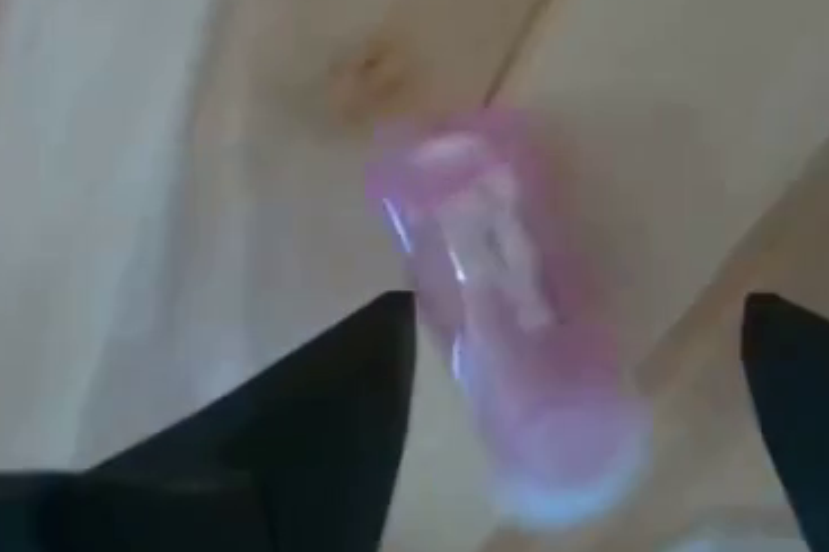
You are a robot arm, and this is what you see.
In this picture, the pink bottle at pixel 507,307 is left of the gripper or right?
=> left
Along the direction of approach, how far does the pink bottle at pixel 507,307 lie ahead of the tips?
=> 0.009 m from the fingertips.
